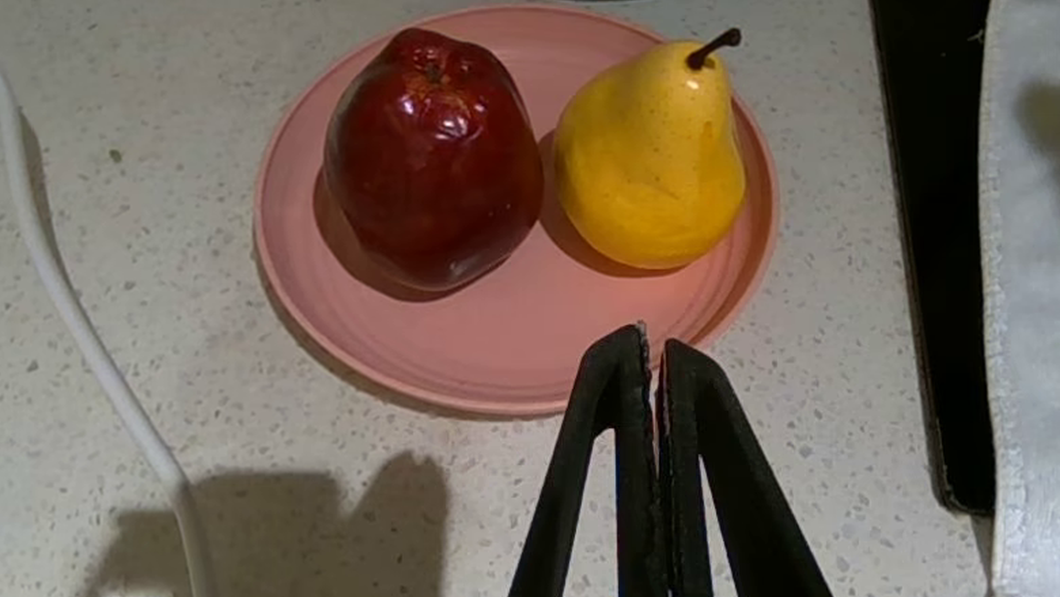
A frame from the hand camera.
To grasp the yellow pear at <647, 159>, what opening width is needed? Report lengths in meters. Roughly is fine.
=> 0.06 meters
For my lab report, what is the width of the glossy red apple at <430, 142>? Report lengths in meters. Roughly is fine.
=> 0.07 meters
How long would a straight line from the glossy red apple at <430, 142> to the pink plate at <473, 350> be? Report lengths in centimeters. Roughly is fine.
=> 8 centimeters
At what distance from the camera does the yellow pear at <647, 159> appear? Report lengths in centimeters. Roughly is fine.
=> 29 centimeters
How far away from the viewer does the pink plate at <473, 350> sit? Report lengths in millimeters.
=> 323 millimeters
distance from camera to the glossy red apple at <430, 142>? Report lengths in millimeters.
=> 271 millimeters
